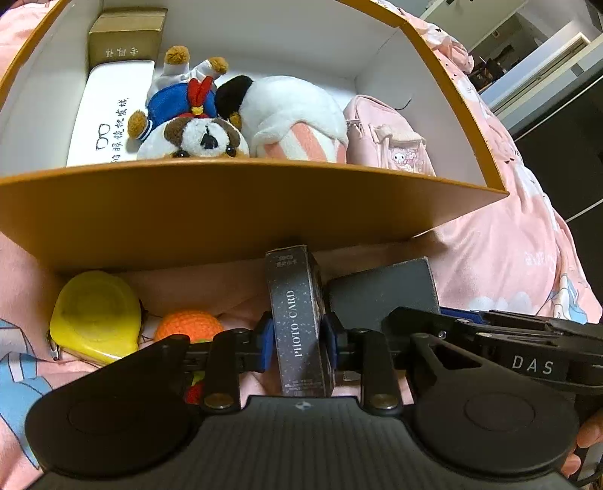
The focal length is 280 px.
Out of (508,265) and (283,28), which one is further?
(508,265)

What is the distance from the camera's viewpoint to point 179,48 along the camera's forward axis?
0.417 feet

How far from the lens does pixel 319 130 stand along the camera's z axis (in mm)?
153

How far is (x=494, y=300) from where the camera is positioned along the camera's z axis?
0.712ft

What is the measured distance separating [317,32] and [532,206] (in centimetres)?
38.6

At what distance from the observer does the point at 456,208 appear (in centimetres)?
17.3

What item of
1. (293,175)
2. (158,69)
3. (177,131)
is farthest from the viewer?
(158,69)

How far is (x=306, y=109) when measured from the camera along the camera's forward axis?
0.501 feet

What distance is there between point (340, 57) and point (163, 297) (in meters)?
0.30

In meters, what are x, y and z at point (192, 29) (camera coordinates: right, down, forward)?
(-0.100, -0.202, 0.180)

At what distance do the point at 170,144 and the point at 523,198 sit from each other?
466 mm

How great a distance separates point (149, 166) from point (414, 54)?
280 mm

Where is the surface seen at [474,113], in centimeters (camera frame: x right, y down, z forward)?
(48.5, -39.0, 61.2)

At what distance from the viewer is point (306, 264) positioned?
0.15 meters

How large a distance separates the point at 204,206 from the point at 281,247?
8.1 cm

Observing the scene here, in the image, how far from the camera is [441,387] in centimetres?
5.8

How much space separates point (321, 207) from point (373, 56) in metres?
0.26

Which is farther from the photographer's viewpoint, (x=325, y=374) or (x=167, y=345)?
(x=325, y=374)

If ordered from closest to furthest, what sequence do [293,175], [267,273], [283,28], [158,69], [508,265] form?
[293,175], [267,273], [158,69], [283,28], [508,265]

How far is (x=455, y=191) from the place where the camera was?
0.439 ft

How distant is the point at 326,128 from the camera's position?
0.15 meters

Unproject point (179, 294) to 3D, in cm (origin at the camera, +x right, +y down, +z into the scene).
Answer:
(-7.1, 2.4, 14.9)

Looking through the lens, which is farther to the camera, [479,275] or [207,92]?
[479,275]
